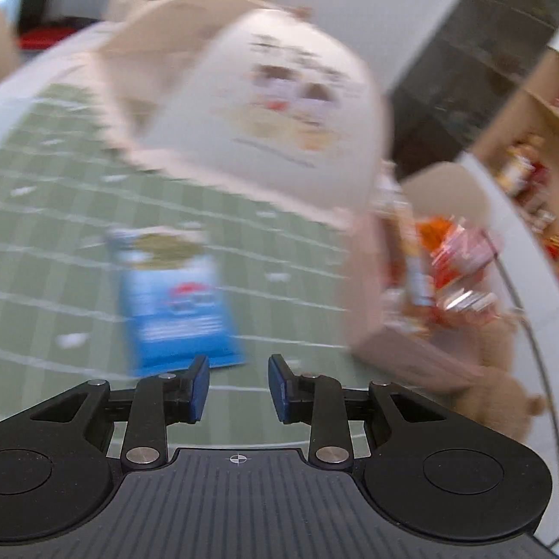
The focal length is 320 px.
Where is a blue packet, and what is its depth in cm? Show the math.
Location: (172, 303)
Edge pixels: (120, 311), (218, 285)
Size in pixels = √((218 - 120)² + (311 - 285)²) = 101 px
True size ≈ 9.2 cm
Distance from the camera = focal length × true size / size in pixels = 320 × 9.2 / 101 = 29.1 cm
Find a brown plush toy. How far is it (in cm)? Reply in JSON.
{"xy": [497, 400], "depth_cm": 29.0}
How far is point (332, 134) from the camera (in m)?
0.420
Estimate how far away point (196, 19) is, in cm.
51.8
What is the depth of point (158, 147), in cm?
38.0
